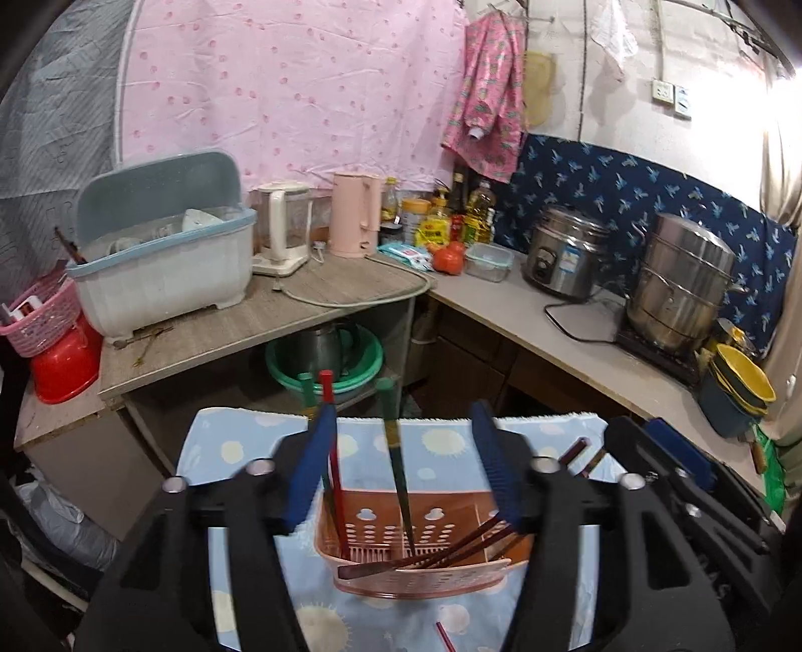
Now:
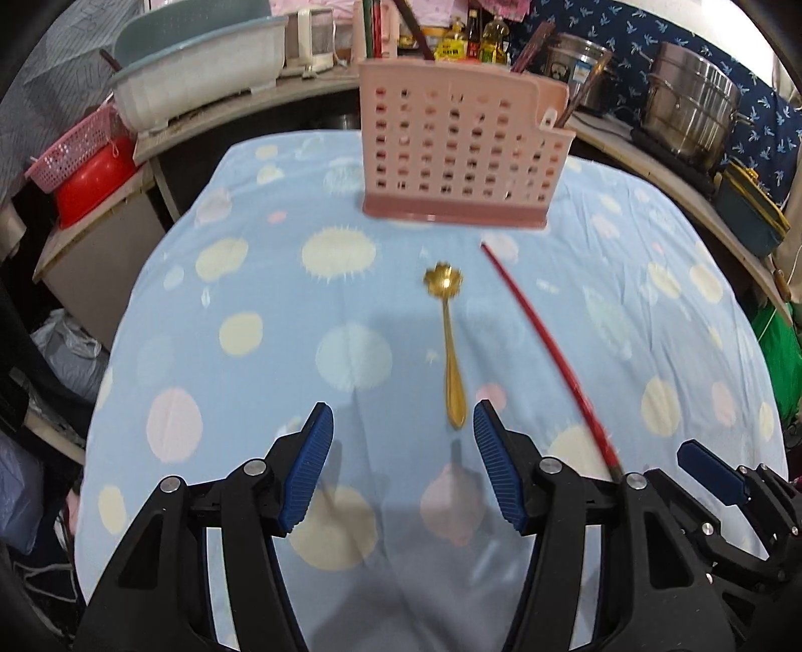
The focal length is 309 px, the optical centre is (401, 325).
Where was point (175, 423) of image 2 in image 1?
out of view
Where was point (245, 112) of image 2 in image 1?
[209, 358]
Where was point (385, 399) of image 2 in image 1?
out of view
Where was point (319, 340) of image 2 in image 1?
out of view
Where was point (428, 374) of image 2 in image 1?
out of view
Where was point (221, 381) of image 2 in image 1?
out of view
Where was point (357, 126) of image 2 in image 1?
[331, 337]
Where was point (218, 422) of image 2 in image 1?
out of view
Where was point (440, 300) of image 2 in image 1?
out of view
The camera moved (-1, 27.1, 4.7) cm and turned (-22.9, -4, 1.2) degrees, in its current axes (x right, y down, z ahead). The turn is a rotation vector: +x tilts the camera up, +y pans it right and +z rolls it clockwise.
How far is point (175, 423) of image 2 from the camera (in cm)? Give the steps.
Match in image 1: out of view, so can't triangulate
Estimated depth ≈ 14.9 cm
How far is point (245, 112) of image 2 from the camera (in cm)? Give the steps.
Match in image 1: (209, 358)
Lens distortion: too large to triangulate
Estimated depth ≈ 41.1 cm
